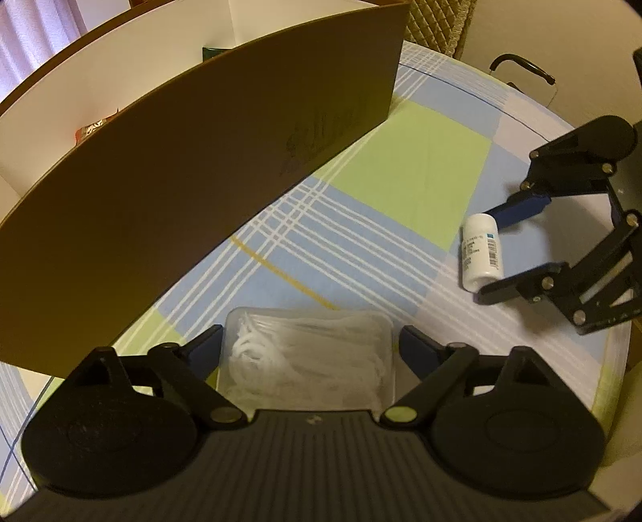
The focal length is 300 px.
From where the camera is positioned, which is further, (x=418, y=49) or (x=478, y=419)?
(x=418, y=49)

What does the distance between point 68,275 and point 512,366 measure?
168 millimetres

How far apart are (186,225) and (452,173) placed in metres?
0.196

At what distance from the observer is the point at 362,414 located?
0.198 feet

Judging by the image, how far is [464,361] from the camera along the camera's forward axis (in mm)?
86

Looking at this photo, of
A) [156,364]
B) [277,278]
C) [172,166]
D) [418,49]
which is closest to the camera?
[156,364]

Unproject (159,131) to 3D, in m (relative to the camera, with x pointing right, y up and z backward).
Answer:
(-0.060, 0.048, -0.092)

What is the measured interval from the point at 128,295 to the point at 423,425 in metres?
0.149

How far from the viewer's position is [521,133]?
0.248 meters

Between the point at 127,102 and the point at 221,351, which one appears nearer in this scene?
the point at 221,351

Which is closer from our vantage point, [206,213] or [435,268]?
[206,213]

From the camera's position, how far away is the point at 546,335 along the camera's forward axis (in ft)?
0.511

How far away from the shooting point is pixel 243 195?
162mm

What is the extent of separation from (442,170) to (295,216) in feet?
0.405

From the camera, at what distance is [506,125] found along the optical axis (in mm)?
252

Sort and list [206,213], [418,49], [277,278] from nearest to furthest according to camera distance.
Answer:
[206,213]
[277,278]
[418,49]

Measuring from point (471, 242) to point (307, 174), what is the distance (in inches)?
4.66

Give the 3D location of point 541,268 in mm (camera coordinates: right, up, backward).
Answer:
(120, -4, -129)

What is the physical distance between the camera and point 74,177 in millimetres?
73

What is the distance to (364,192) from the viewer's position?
20.3 cm

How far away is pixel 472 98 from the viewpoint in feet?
0.881

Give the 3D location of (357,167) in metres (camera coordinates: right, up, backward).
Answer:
(0.027, 0.069, -0.213)

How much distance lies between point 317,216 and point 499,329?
0.457ft
